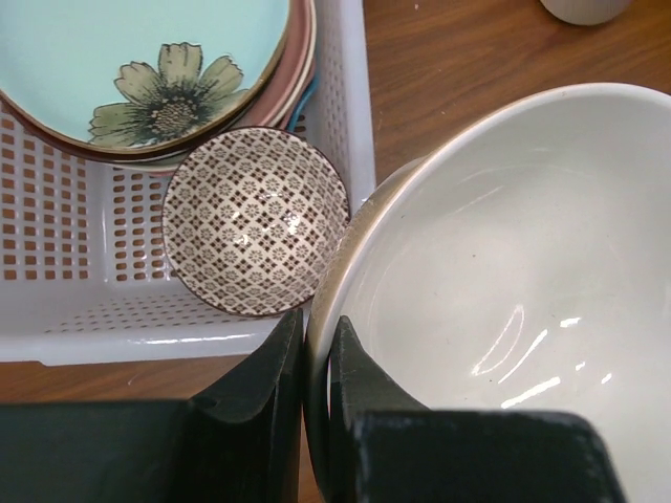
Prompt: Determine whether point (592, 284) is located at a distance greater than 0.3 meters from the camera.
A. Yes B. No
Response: B

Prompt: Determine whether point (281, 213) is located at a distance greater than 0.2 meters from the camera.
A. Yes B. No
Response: A

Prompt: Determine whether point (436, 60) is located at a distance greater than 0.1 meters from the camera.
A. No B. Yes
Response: B

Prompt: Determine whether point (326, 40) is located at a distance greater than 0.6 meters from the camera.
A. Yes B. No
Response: B

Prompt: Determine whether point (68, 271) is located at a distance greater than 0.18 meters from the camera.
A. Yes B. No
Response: A

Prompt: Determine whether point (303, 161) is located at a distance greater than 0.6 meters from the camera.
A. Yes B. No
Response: B

